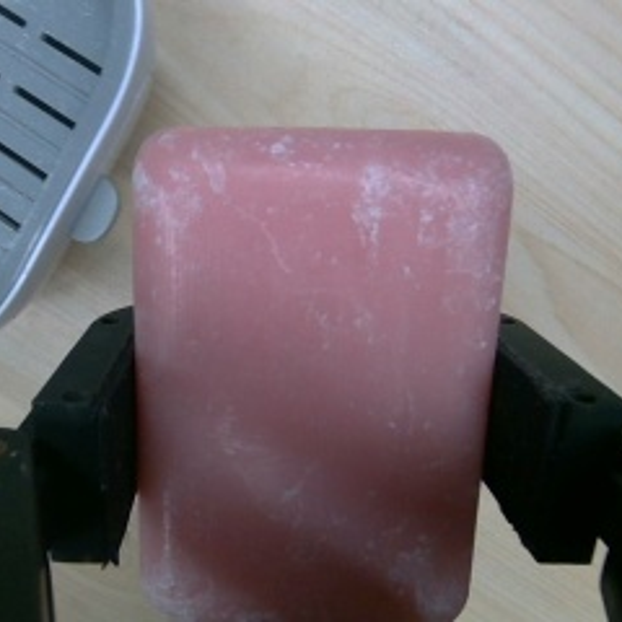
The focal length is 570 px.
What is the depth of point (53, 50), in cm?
15.8
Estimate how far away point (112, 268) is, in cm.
20.7
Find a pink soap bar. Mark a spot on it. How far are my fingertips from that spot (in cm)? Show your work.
Where the fingertips would meet: at (297, 343), depth: about 11.2 cm
Pink soap bar: at (320, 234), depth: about 7.4 cm
Forward = object depth - fingertip depth = 7.4 - 11.2 = -3.8 cm
Right of the fingertips: about 0.0 cm
Down from the fingertips: about -1.6 cm
Distance = sqrt(forward^2 + right^2 + down^2) = sqrt((-3.8)^2 + 0.0^2 + (-1.6)^2) = 4.1 cm
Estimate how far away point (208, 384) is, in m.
0.079
